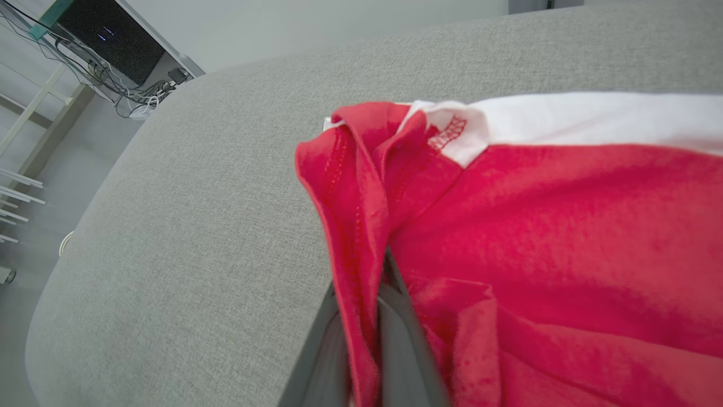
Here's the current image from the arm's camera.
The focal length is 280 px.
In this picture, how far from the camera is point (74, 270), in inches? Around 12.6 inches.
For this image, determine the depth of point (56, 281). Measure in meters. Around 0.328 meters.
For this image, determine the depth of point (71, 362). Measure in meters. Around 0.247 meters.
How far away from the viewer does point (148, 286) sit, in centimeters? Around 24.6 centimeters.
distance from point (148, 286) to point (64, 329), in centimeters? Around 13.3 centimeters.
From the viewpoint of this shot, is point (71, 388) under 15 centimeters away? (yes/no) No.
